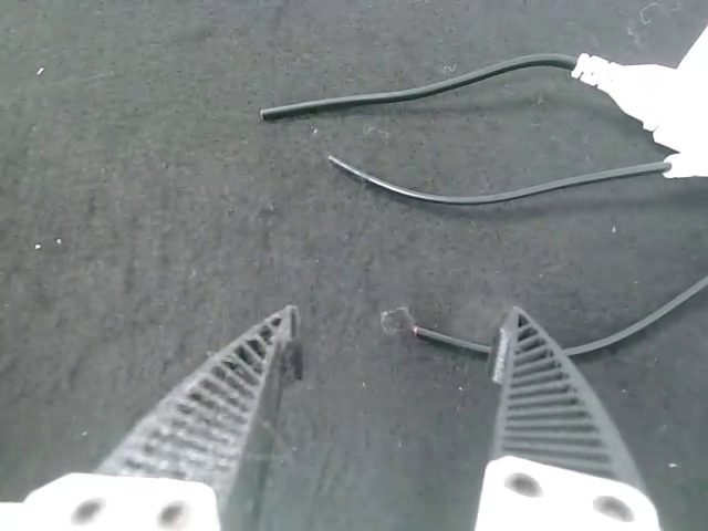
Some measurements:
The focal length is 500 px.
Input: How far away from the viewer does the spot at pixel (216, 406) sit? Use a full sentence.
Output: In this image, the depth of the spot at pixel (216, 406) is roughly 9.3 centimetres.
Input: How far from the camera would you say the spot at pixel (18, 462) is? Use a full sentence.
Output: The spot at pixel (18, 462) has a depth from the camera of 17.0 centimetres.
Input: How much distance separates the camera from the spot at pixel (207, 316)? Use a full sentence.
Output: The spot at pixel (207, 316) sits 18.4 centimetres from the camera.
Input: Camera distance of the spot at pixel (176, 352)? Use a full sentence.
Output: The range from the camera to the spot at pixel (176, 352) is 18.0 centimetres.
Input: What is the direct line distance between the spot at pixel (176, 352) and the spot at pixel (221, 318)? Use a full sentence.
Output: Taking depth into account, the spot at pixel (176, 352) and the spot at pixel (221, 318) are 2.0 centimetres apart.
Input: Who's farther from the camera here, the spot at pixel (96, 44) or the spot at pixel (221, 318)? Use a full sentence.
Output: Ranking the spot at pixel (96, 44) and the spot at pixel (221, 318) by depth, the farther comes out as the spot at pixel (96, 44).
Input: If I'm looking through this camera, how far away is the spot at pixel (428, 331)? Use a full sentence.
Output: In this image, the depth of the spot at pixel (428, 331) is roughly 17.6 centimetres.
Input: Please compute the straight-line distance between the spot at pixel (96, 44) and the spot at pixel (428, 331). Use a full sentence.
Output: Taking depth into account, the spot at pixel (96, 44) and the spot at pixel (428, 331) are 19.8 centimetres apart.
